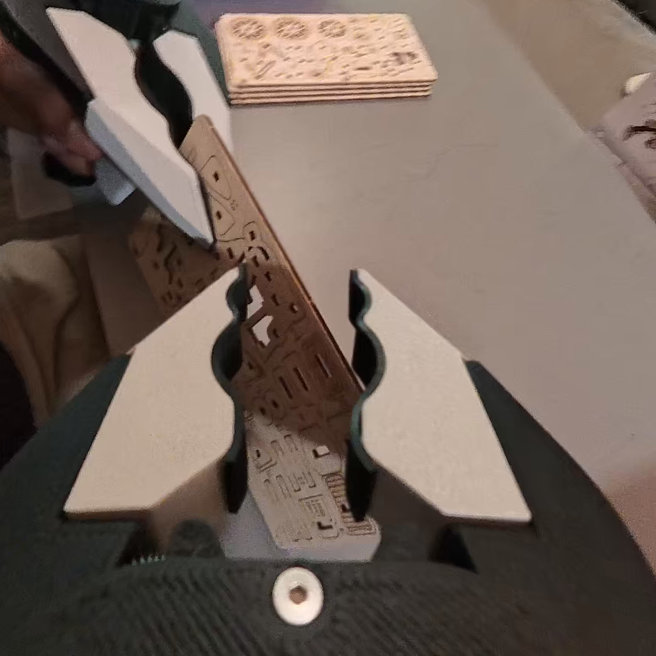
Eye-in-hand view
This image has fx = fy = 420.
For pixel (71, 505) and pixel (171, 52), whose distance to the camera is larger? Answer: pixel (171, 52)
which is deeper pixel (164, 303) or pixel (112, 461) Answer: pixel (164, 303)
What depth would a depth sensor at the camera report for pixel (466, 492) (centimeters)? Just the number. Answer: 6.9
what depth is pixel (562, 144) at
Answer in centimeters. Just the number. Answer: 34.5
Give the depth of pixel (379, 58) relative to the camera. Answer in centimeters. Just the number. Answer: 33.9
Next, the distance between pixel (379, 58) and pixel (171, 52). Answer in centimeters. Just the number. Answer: 22.6
